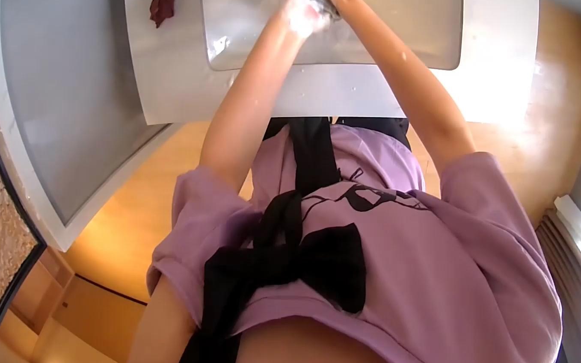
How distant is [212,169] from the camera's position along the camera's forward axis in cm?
29.7

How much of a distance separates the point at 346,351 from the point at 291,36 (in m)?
0.315

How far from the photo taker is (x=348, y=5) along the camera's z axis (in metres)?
0.268

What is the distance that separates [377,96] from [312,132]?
0.133 m

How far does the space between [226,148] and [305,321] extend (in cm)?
20.5

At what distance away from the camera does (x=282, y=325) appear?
0.170 meters

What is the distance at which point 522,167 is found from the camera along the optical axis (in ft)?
4.059

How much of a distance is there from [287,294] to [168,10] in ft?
1.492

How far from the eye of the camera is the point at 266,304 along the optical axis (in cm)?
17.9

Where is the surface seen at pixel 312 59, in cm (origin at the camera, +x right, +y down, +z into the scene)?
(3.7, -21.5, 42.9)

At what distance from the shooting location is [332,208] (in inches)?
10.18

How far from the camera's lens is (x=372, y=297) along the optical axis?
175mm

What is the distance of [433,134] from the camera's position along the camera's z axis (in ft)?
0.894

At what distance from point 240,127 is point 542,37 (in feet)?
5.680

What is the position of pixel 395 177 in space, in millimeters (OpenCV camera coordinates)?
(161, -6, 383)

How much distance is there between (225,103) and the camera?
0.297 m

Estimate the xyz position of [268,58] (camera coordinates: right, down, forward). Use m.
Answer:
(-0.028, -0.141, 0.280)
